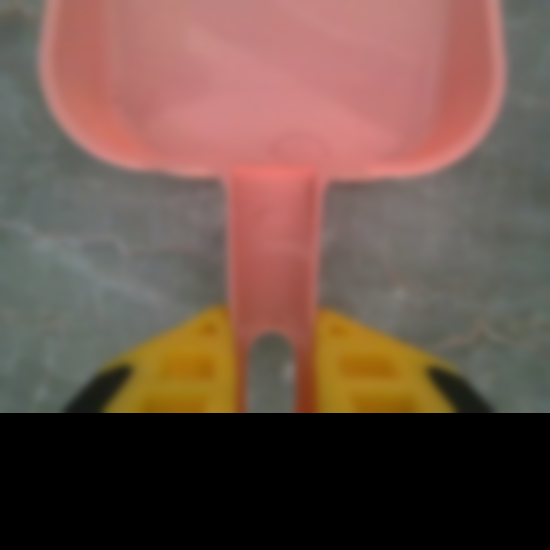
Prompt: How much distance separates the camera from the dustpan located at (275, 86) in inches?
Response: 5.1

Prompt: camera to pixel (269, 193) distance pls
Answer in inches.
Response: 3.7

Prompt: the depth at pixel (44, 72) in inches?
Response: 3.8

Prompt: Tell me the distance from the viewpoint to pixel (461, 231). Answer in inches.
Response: 5.1

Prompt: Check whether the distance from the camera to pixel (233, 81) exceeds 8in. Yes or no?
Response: no

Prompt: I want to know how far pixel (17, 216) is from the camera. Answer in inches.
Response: 4.9

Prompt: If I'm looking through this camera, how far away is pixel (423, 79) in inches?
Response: 5.1

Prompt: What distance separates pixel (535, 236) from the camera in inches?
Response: 5.1

